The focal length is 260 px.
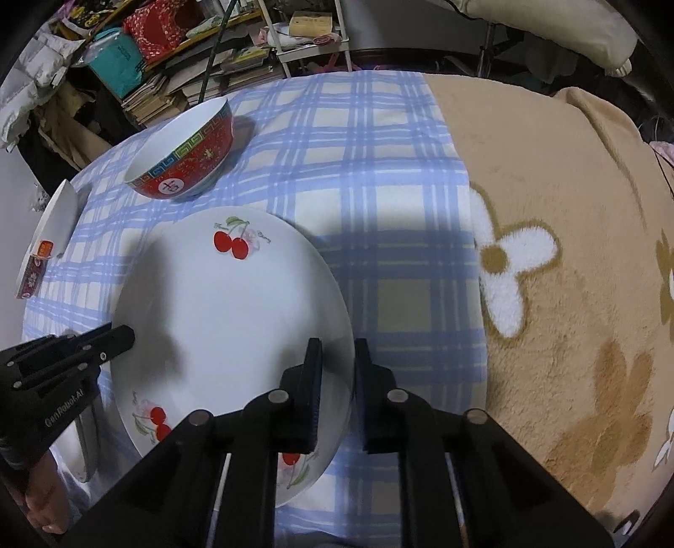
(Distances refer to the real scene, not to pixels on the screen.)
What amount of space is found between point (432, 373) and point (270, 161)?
18.1 centimetres

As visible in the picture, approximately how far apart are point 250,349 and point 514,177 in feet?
0.715

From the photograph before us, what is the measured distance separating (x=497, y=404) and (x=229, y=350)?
160 millimetres

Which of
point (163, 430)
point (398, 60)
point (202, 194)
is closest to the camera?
point (163, 430)

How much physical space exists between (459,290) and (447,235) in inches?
1.31

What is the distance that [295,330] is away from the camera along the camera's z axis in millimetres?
139

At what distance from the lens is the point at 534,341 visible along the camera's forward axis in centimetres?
11.6

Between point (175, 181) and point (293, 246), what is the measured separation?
0.112 m

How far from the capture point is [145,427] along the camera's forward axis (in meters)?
0.126

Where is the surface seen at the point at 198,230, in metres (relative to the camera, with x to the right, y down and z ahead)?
(-0.092, -0.033, 0.155)

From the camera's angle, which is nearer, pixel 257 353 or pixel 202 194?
pixel 257 353

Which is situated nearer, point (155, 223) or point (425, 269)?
point (425, 269)

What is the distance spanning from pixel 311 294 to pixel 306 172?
89mm

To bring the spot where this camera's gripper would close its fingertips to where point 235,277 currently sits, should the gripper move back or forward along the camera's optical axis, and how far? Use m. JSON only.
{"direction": "forward", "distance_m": 0.028}

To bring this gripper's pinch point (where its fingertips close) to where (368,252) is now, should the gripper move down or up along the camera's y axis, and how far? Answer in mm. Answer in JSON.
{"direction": "up", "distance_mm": 52}

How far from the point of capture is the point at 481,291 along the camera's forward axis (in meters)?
0.131

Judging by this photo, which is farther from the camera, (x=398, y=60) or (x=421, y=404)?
(x=398, y=60)

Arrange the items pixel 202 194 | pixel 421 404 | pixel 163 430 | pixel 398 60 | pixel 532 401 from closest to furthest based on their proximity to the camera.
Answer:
pixel 421 404, pixel 532 401, pixel 163 430, pixel 202 194, pixel 398 60

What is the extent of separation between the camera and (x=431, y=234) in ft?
0.466

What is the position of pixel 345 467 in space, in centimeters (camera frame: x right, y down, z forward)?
(0.5, 10.3, 11.6)

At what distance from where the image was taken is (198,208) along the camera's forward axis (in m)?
0.187

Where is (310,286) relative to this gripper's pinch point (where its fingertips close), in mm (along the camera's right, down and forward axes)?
(-14, -33, 4)

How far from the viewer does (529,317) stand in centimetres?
12.1

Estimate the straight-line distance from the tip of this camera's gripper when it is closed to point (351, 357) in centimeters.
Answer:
2.4

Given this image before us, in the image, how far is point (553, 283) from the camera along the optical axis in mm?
122

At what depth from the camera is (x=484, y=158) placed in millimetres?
159

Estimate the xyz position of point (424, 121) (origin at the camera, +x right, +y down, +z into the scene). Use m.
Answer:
(0.072, -0.129, 0.175)
